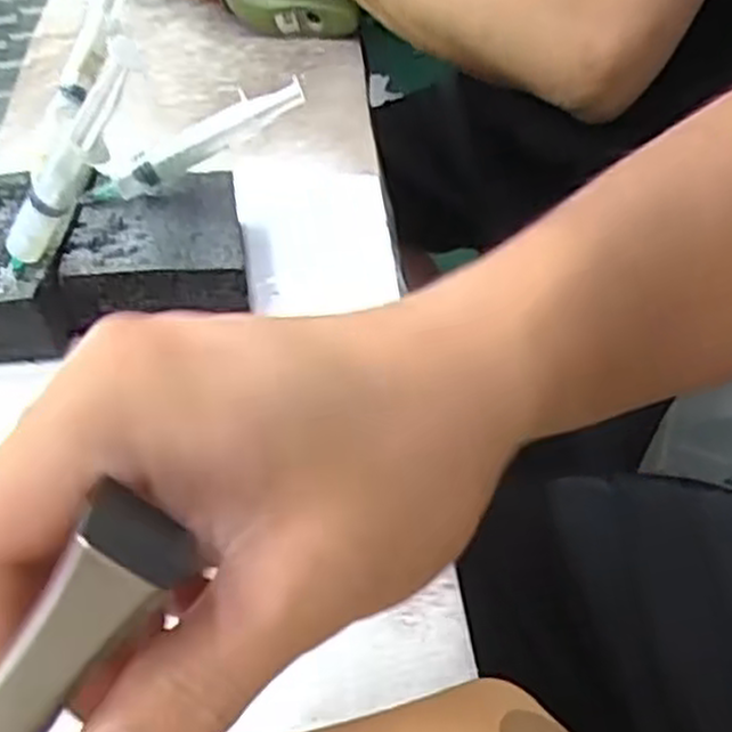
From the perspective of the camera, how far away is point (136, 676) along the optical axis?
166 mm

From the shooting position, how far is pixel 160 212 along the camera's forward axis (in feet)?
1.581

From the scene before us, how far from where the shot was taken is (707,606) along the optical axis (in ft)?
1.513

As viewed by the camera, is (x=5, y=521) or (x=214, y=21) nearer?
(x=5, y=521)

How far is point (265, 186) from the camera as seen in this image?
572 mm

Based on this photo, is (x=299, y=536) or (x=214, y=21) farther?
(x=214, y=21)

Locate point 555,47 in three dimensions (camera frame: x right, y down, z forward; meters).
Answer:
(0.118, -0.188, 0.585)

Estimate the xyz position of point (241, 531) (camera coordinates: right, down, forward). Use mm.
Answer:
(-25, 34, 176)

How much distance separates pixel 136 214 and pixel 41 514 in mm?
331

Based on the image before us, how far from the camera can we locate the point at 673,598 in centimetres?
46.9

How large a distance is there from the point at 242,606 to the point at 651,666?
35.3cm

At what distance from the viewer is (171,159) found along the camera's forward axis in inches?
19.10

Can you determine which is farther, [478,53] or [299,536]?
[478,53]

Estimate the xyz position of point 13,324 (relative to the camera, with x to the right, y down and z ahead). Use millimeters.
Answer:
(-164, -15, 430)

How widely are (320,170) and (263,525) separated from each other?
16.92 inches

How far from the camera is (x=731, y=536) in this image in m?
0.487

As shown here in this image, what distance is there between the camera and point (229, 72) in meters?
0.698

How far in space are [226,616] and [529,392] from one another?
0.285 feet

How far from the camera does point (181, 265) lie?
0.443 meters

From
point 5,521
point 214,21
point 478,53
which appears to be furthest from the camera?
point 214,21

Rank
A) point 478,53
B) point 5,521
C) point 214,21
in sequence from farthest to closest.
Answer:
point 214,21 > point 478,53 > point 5,521

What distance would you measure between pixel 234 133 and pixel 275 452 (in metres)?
0.353

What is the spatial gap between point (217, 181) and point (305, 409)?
1.158 ft
